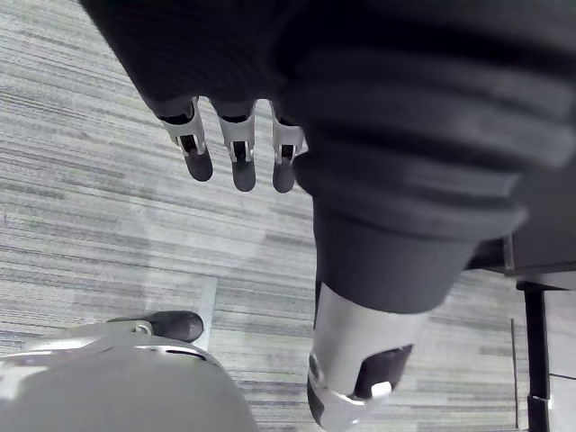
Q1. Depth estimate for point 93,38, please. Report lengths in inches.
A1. 22.8 inches

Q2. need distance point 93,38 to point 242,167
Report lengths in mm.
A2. 659 millimetres

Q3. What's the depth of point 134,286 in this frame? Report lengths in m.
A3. 0.527 metres

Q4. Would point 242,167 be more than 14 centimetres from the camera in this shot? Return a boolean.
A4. true

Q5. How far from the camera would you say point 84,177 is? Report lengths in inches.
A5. 20.8 inches

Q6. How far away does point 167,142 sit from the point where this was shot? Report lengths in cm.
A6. 59.6 centimetres

